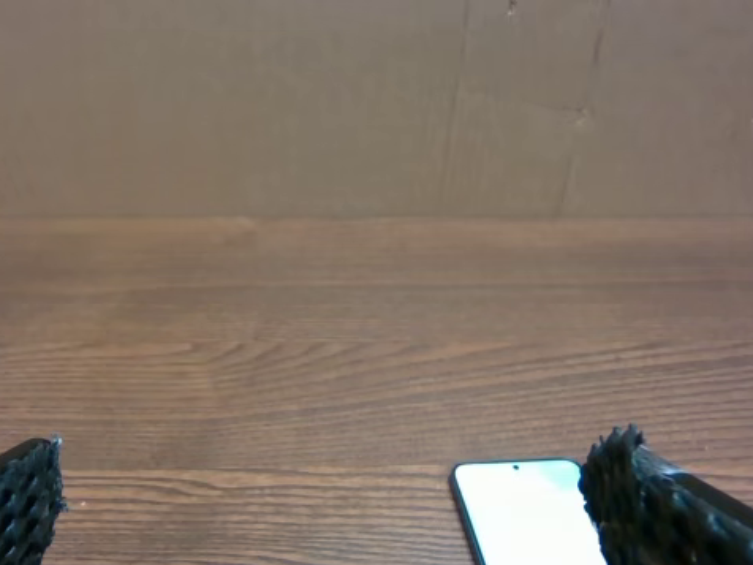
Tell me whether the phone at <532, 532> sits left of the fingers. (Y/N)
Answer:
N
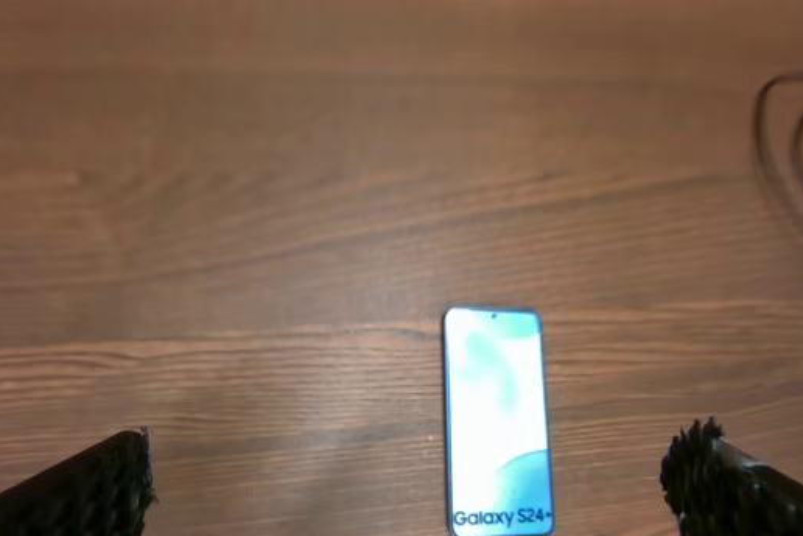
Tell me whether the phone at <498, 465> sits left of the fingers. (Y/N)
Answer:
N
